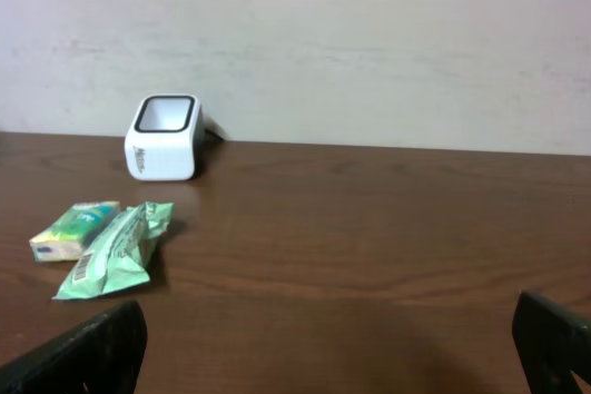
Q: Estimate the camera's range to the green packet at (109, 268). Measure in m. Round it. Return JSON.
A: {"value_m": 0.30}
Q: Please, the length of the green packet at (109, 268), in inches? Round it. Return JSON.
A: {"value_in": 4}
